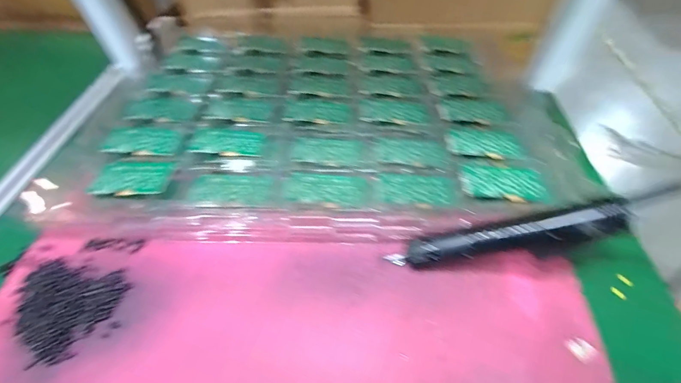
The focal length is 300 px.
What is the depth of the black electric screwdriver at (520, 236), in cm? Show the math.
Opposite edges: (387, 260), (628, 210)
Real size parallel to the image plane ≈ 25.0 cm
Size in pixels = √((628 - 387)² + (260 - 210)²) = 246 px
Depth = focal length · real size / size in pixels = 300 · 25.0 / 246 = 30.5 cm
